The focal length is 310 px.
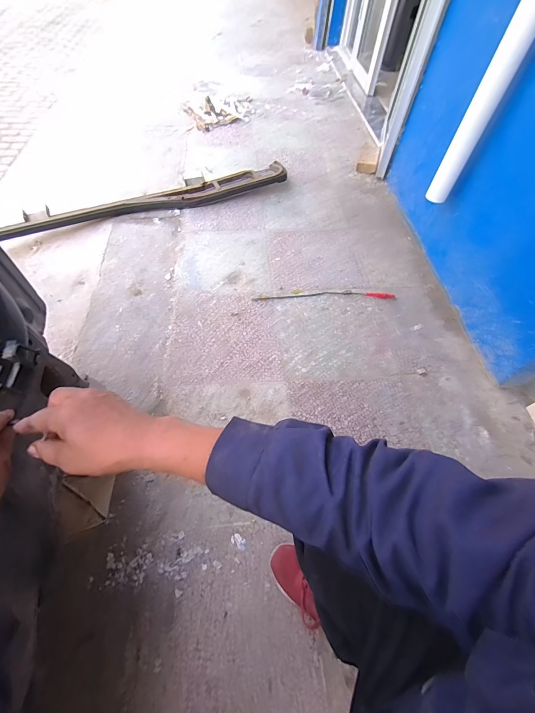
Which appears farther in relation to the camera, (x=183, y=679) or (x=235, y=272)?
(x=235, y=272)

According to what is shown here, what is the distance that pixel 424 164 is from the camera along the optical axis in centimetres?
129.6

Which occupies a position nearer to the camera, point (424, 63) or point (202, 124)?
point (424, 63)

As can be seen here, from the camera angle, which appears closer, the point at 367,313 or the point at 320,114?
the point at 367,313

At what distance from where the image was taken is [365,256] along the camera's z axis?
1382mm

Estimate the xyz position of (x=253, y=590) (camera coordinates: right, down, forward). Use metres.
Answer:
(-0.032, 0.538, 0.712)

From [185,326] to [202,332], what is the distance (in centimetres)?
6.9

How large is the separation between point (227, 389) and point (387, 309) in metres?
0.69

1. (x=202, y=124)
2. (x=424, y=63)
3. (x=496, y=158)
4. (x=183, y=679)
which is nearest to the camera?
(x=183, y=679)

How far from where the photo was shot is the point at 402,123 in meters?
1.50

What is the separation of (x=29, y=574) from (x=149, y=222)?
1369 mm

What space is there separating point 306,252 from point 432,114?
2.359ft

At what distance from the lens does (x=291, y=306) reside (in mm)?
1180

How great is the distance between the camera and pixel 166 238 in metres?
1.39

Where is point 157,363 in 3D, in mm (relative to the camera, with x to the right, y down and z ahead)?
(-365, 22, 1033)

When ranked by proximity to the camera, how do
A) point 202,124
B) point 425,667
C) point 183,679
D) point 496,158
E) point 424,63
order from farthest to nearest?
point 202,124 → point 424,63 → point 496,158 → point 183,679 → point 425,667

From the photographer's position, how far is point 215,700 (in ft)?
2.01

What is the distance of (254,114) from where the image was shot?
2137 mm

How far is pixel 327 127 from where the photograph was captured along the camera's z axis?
2.06 meters

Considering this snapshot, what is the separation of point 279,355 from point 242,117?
6.220ft

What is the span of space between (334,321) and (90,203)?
1.37 metres

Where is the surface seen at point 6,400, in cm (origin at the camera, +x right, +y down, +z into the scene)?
(-33.9, 5.7, 40.4)

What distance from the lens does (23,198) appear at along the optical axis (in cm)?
169.6
